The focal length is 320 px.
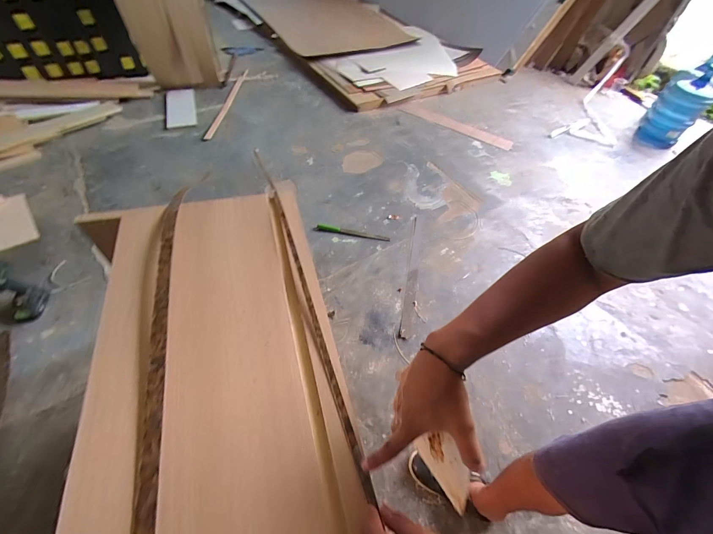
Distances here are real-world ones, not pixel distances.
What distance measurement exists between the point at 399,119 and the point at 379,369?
1856 mm

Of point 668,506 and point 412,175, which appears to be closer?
point 668,506

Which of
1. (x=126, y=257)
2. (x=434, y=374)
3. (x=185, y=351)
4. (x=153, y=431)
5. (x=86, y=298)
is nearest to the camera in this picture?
(x=434, y=374)

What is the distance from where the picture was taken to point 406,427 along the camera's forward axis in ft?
1.154

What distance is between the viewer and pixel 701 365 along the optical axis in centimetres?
131.9

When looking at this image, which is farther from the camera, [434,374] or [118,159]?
[118,159]

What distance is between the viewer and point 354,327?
4.049 ft

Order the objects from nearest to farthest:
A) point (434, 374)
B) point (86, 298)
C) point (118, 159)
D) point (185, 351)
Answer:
1. point (434, 374)
2. point (185, 351)
3. point (86, 298)
4. point (118, 159)

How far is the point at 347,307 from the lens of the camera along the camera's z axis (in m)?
1.309

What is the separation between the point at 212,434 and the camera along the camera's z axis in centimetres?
37.6

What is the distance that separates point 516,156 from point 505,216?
65.7 centimetres

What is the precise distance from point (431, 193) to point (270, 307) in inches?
60.79

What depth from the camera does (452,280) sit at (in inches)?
56.03

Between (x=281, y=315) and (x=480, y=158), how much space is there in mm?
1979

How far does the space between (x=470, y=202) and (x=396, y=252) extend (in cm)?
61.6

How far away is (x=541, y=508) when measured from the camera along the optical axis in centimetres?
67.7

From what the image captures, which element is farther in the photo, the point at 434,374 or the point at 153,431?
the point at 153,431

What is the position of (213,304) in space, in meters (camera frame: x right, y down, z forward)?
(-0.221, 0.058, 0.488)

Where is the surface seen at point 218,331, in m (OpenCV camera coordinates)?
(-0.202, 0.094, 0.465)

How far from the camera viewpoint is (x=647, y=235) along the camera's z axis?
0.929ft

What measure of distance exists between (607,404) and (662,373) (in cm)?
37.5

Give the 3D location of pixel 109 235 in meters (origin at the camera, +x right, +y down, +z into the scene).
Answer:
(-0.474, -0.061, 0.609)

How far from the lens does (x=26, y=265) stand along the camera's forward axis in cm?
125.7
